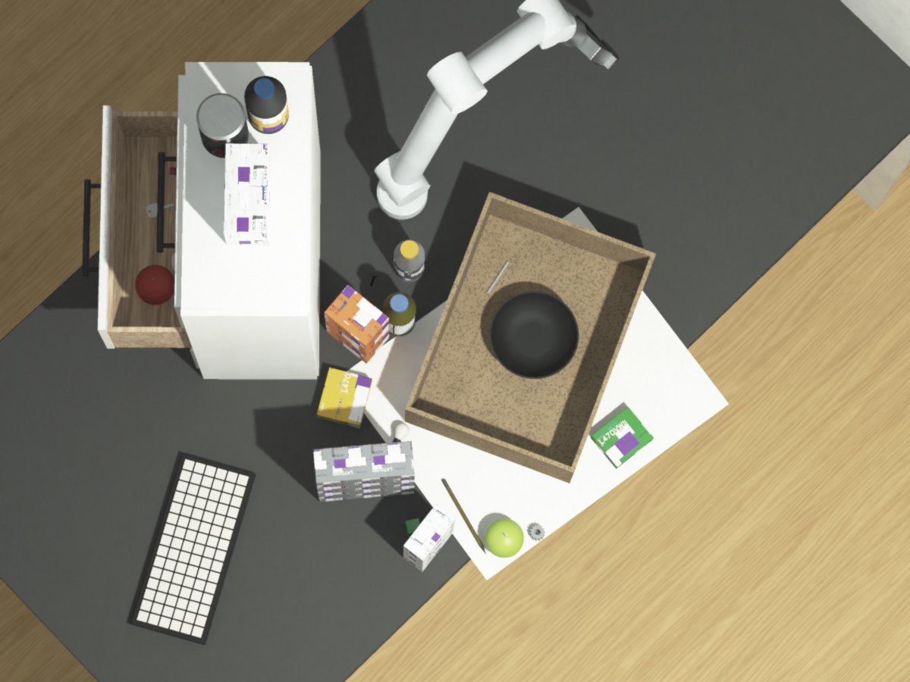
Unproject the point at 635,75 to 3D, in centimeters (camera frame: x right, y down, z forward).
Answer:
(31.7, -46.6, 484.6)

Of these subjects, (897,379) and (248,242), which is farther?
(897,379)

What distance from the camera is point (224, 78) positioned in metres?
4.30

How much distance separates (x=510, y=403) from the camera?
4719mm

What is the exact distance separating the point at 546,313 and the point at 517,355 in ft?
0.29

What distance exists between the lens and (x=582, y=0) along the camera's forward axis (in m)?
4.87

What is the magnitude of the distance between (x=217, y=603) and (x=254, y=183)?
826 mm

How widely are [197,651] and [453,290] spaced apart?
2.431ft

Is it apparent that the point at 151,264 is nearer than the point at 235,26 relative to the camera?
Yes

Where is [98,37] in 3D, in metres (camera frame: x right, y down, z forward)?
(-0.725, -0.619, 5.633)

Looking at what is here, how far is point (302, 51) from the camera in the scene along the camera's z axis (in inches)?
221.89

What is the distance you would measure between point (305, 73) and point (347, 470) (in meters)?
0.65

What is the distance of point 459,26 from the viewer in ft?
15.94

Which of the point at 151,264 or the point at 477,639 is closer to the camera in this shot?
the point at 151,264

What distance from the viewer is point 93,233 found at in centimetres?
555.0

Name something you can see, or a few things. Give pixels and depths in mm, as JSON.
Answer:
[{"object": "bottle", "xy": [409, 261], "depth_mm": 4652}]

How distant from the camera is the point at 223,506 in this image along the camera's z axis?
466.0 cm

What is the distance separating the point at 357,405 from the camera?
4.69 m
